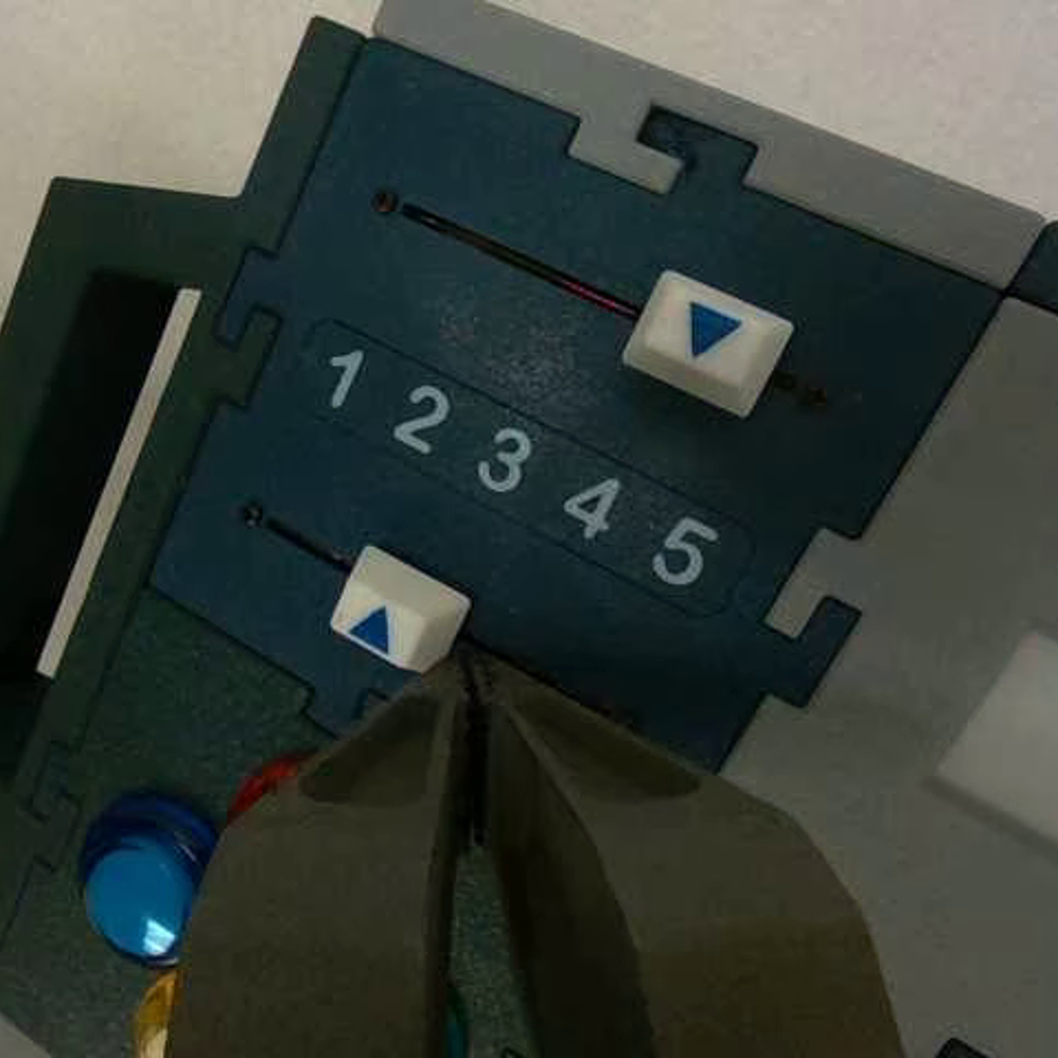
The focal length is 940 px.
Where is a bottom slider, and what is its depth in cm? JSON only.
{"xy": [395, 611], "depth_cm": 14.0}
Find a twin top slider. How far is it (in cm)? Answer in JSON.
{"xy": [708, 340], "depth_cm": 12.1}
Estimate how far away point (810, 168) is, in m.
0.129
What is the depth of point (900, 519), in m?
0.130
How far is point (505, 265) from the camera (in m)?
0.143
